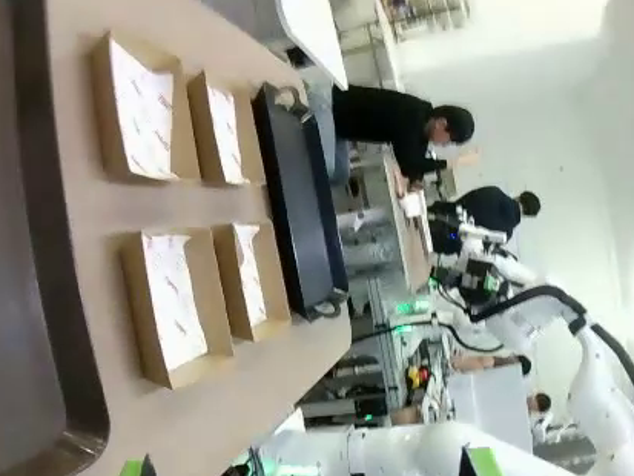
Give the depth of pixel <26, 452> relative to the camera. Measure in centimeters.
~31.8 centimeters
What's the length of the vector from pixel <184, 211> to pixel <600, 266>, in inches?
~180.6 inches
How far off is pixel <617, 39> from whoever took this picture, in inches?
~136.4 inches
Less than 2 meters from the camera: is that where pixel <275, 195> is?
yep
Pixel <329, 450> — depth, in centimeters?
~99.7 centimeters
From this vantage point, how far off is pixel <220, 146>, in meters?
~0.657 meters
